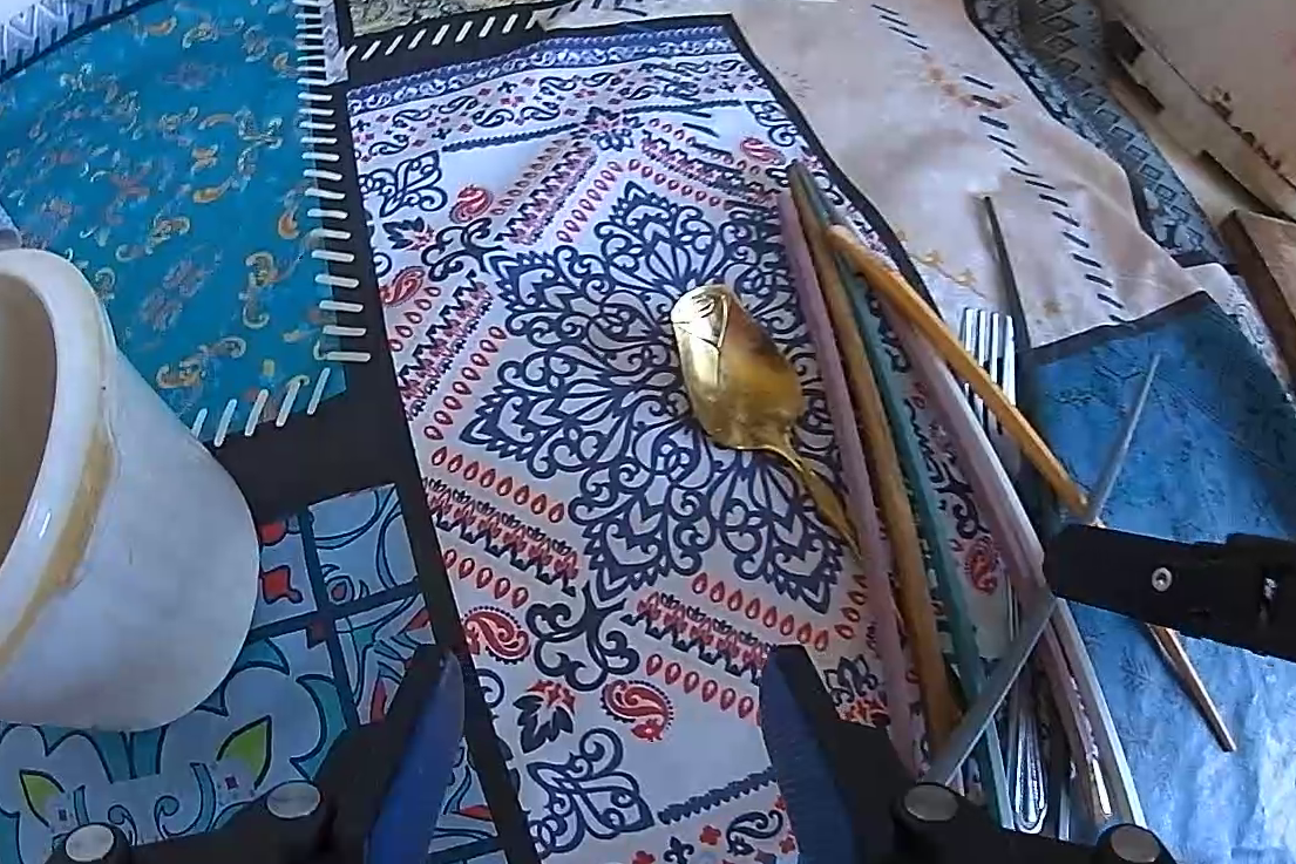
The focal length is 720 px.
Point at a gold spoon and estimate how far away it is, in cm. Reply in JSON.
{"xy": [740, 385], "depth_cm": 19.2}
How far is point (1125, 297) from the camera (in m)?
0.24
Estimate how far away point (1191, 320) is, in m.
0.23
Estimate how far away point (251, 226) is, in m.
0.21
